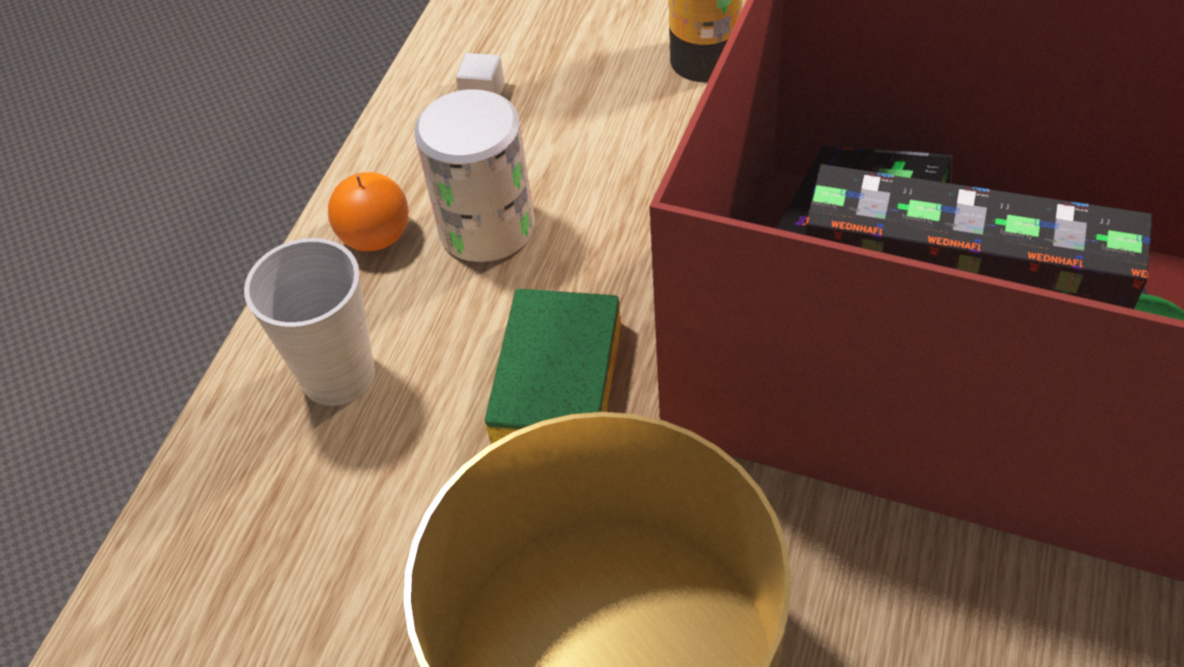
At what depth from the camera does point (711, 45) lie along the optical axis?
3.342 feet

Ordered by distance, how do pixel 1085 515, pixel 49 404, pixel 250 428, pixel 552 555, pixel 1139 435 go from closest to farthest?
1. pixel 1139 435
2. pixel 1085 515
3. pixel 552 555
4. pixel 250 428
5. pixel 49 404

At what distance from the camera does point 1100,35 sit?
782 mm

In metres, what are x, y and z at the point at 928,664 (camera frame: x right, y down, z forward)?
(0.194, 0.191, 0.730)

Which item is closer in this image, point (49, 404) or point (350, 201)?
point (350, 201)

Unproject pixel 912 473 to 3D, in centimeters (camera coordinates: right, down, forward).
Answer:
(19.4, 8.5, 76.4)

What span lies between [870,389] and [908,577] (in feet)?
0.43

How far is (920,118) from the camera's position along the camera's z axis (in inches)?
34.77

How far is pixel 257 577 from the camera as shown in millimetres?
795

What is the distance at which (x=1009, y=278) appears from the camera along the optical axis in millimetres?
742

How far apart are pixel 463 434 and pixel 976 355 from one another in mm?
350

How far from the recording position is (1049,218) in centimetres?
73.8

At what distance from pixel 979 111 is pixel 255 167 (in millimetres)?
1608

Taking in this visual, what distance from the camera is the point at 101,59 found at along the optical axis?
7.970ft

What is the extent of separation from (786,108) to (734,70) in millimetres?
172

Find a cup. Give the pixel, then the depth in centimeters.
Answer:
(307, 294), 85.9 centimeters

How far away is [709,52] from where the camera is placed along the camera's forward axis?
1024 millimetres

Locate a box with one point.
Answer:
(987, 233)

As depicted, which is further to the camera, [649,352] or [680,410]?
[649,352]
